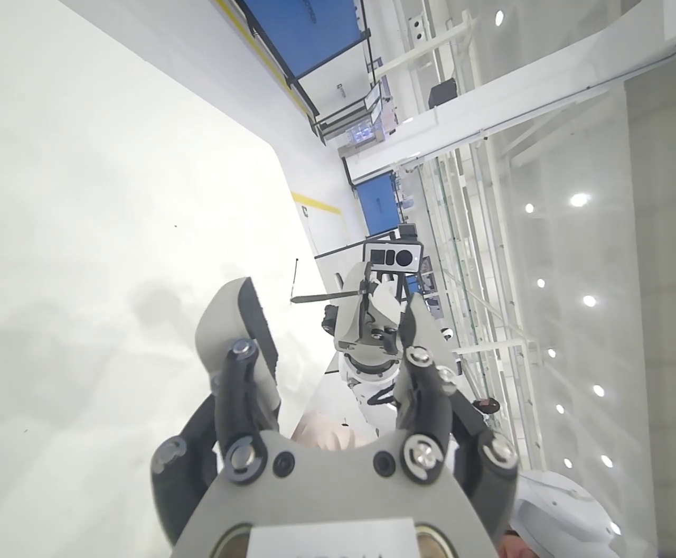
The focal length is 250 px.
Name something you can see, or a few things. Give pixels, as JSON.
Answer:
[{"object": "zip tie", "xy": [319, 297]}]

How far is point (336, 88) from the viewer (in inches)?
112.50

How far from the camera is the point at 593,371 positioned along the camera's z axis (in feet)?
9.744

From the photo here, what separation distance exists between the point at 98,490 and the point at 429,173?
17.676ft

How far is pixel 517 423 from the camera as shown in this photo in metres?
4.389

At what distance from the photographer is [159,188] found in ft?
0.951

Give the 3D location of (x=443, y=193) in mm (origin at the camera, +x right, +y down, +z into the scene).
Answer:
(2035, -1842, 4360)

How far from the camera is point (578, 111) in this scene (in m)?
2.326

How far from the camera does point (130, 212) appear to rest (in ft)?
0.820

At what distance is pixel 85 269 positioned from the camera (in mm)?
203

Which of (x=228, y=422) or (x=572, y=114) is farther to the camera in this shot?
(x=572, y=114)

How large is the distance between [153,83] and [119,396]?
39.2 cm

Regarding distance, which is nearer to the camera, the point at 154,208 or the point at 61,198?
the point at 61,198

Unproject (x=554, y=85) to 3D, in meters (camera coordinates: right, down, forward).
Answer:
(2.070, -1.939, 2.104)

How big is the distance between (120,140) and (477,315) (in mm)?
5395

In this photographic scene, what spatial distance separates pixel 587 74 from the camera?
1944 mm

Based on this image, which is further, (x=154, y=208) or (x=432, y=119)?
(x=432, y=119)

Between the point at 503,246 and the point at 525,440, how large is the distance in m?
3.600
